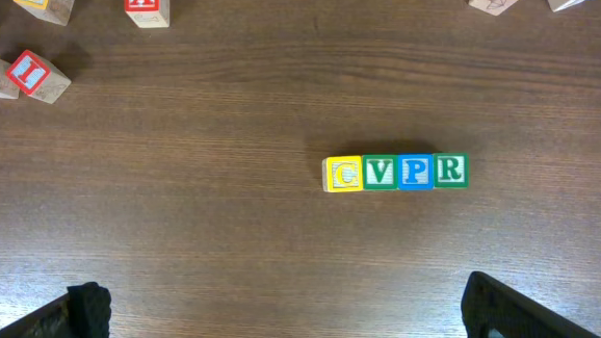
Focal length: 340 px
> fingertips to the cube located at column 33, row 74, forward component along the gripper's axis only?
229 millimeters
> Lateral offset, tool tip to the cube located at column 33, row 74?
left by 210 millimeters
> Where is the cube located at column 33, row 74 vertically relative to where my hand is pointing, in the wrist camera image?
up by 27 millimeters
